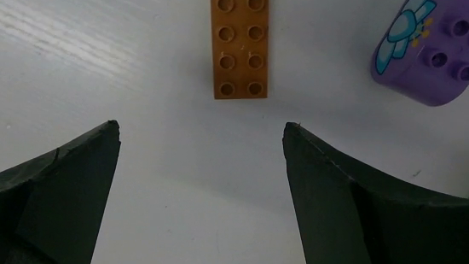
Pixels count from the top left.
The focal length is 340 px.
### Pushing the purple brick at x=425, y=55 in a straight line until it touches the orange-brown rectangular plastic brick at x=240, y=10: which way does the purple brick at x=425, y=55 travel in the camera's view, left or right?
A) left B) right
A

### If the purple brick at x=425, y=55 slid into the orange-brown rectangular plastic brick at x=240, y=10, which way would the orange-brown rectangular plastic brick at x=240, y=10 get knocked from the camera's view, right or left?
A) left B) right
A

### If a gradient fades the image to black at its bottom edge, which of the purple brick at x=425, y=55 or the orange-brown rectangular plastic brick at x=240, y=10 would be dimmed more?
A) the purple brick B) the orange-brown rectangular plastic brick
A

